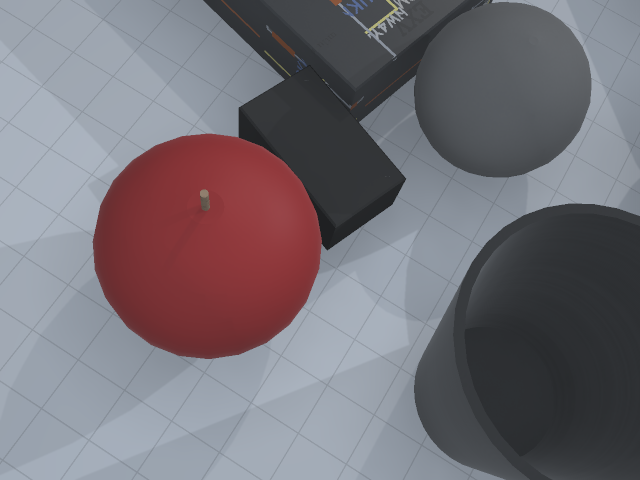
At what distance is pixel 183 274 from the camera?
0.683ft

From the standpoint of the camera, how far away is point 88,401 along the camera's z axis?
25.7 cm

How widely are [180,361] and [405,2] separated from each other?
0.168 m

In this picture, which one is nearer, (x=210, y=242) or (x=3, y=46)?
(x=210, y=242)

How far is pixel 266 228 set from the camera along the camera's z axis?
21.5 cm

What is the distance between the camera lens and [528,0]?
341 millimetres

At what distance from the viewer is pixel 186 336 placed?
21.8cm

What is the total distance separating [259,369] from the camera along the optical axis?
0.878 feet

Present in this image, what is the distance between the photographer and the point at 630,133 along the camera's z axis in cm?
32.2

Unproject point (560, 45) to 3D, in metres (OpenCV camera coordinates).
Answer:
(0.086, -0.069, 0.252)

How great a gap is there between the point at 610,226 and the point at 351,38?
128 mm

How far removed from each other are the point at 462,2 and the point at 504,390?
157 millimetres

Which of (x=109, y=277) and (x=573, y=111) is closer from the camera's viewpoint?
(x=109, y=277)

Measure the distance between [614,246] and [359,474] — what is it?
0.122 m

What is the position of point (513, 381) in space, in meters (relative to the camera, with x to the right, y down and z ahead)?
(0.075, 0.055, 0.273)

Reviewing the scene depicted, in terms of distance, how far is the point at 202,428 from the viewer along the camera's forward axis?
0.258m

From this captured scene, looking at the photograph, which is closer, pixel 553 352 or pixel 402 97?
pixel 553 352
